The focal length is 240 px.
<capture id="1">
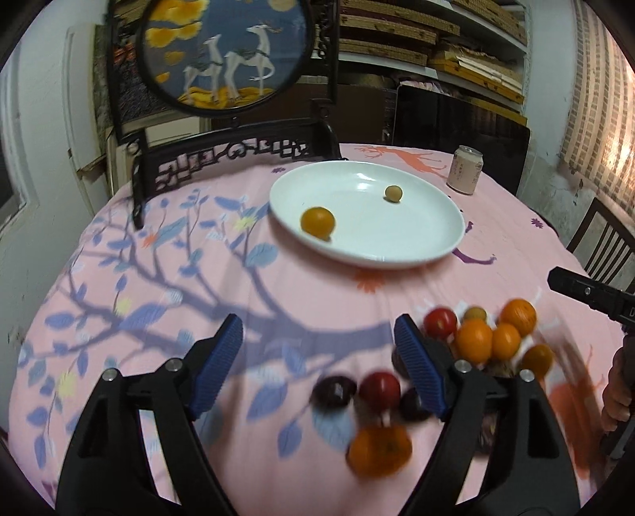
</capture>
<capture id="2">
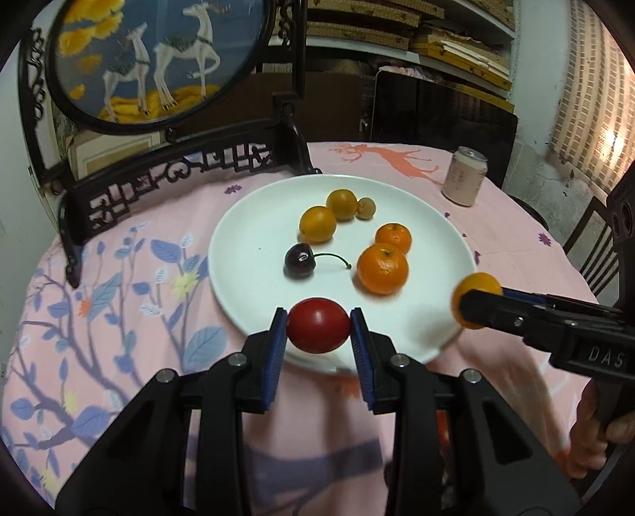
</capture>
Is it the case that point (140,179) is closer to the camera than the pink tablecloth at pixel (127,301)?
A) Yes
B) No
B
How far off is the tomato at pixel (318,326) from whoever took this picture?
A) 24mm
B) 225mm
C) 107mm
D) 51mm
C
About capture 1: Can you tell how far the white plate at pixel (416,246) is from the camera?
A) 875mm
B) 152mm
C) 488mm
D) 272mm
D
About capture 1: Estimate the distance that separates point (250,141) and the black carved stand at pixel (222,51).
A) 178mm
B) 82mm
A
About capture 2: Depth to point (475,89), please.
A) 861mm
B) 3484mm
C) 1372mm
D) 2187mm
A
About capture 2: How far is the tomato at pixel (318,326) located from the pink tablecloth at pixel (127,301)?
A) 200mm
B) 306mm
A
